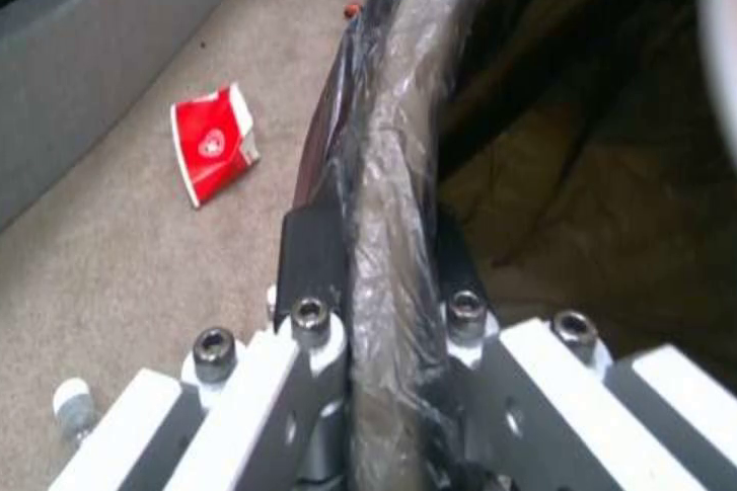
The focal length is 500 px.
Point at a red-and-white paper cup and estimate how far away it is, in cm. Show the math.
Position in the image: (215, 123)
Edges: (200, 97), (229, 182)
Size in pixels = √((229 - 200)² + (182 - 97)²) = 90 px
Physical size ≈ 12.8 cm
Depth = focal length · physical size / size in pixels = 500 · 12.8 / 90 = 71.1 cm
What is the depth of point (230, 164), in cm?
65.0
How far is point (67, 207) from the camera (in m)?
0.597
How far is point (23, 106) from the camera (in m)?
0.546
